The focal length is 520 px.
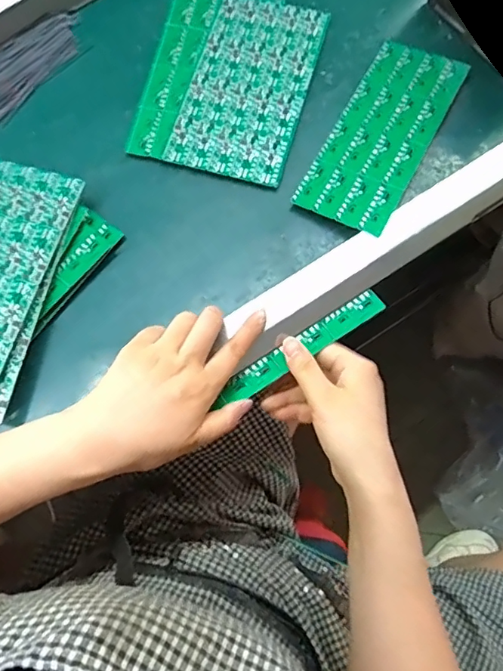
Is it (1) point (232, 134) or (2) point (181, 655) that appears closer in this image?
(2) point (181, 655)

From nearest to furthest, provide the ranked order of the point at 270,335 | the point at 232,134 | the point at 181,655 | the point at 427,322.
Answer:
1. the point at 181,655
2. the point at 270,335
3. the point at 232,134
4. the point at 427,322

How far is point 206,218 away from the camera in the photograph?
442 mm

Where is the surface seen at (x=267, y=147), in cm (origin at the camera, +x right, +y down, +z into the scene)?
(1.4, -16.2, 44.7)

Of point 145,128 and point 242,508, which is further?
point 242,508

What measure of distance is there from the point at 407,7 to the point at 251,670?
0.547 meters

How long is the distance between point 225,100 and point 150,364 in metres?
0.256

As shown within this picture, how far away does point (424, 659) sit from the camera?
334 mm

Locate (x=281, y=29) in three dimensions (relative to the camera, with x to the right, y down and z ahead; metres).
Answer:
(0.028, -0.284, 0.481)

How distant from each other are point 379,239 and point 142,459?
24.7 centimetres

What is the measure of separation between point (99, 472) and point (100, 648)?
0.118m

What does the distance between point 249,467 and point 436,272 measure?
0.613m

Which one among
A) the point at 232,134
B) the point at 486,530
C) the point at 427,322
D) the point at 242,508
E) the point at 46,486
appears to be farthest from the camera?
the point at 427,322

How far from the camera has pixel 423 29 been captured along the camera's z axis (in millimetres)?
480

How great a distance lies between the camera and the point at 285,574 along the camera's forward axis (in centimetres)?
47.6

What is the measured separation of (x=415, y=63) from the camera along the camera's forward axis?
1.521 ft

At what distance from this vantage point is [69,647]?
8.85 inches

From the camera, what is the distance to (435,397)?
1072 millimetres

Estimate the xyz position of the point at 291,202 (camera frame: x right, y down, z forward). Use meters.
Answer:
(0.034, -0.111, 0.435)

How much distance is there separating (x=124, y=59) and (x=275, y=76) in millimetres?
141

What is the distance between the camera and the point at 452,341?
1.074 m

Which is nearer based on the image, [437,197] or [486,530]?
[437,197]

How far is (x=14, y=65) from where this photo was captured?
48.5cm
